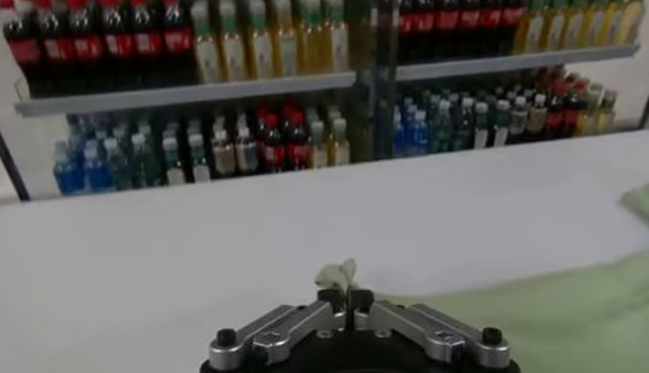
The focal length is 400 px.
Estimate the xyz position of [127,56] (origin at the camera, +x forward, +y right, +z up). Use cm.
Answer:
(101.5, -50.1, 32.9)

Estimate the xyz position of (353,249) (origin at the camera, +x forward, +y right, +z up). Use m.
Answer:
(0.362, 0.026, -0.057)

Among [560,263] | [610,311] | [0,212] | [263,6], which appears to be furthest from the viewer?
[263,6]

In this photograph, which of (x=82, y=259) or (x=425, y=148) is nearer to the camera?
(x=82, y=259)

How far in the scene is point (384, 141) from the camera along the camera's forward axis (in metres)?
1.190

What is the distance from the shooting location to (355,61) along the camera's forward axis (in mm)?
1124

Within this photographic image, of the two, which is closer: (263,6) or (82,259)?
(82,259)

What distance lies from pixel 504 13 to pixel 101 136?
123.8 centimetres

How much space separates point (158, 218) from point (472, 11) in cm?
110.8

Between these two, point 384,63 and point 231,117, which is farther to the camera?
point 231,117

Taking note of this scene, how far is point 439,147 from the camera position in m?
1.332

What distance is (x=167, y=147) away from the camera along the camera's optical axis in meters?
1.137

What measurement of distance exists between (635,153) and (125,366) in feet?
1.994

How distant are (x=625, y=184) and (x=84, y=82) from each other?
115.6 cm

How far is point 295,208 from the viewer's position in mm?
422

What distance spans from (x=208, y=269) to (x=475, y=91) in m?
1.346

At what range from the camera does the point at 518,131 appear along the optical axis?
137.1cm

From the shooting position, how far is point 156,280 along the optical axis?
1.093 ft

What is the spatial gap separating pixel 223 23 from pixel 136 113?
0.441 metres

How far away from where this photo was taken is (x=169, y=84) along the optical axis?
106.7 centimetres

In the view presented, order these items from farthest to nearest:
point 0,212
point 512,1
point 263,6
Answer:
point 512,1, point 263,6, point 0,212

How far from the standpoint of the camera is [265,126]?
3.914ft

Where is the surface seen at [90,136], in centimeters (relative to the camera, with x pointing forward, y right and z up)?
(118.1, -69.5, 14.7)
